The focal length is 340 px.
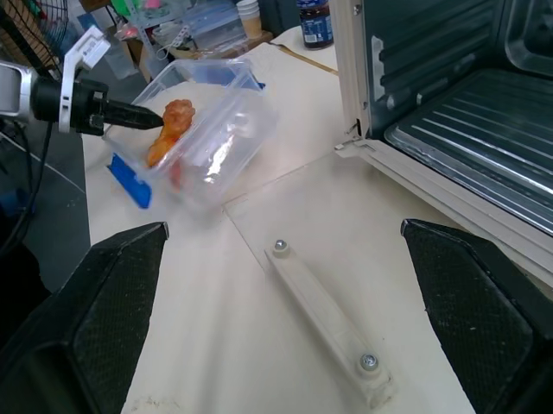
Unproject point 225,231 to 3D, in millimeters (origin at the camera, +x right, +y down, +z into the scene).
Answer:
(-46, 26, 351)

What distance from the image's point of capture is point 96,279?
0.066 metres

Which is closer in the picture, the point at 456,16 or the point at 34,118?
the point at 456,16

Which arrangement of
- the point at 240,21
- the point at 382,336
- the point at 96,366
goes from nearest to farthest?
the point at 96,366
the point at 382,336
the point at 240,21

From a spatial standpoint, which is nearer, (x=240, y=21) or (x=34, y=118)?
(x=34, y=118)

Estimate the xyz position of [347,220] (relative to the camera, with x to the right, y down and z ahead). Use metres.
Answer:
(0.070, 0.013, 0.312)

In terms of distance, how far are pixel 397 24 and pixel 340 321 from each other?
235 mm

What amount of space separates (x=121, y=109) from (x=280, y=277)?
0.288m

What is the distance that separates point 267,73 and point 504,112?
1.360 ft

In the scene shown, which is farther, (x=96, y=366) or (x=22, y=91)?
(x=22, y=91)

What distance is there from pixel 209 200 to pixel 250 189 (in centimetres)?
5.0

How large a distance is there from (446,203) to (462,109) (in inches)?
4.23

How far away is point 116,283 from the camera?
7.0cm

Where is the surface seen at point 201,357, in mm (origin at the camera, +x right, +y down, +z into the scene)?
(-52, 114, 257)

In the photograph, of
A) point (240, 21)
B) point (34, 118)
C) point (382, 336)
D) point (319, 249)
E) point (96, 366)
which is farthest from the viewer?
point (240, 21)

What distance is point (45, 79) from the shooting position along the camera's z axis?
1.224 feet

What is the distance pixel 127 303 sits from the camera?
74 millimetres

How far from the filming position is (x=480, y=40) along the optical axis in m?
0.326

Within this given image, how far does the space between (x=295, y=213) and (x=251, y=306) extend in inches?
4.15

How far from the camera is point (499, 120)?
285 millimetres

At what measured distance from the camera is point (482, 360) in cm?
6.7

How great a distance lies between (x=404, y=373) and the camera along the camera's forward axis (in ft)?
0.680

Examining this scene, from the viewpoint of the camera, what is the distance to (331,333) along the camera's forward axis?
230 mm
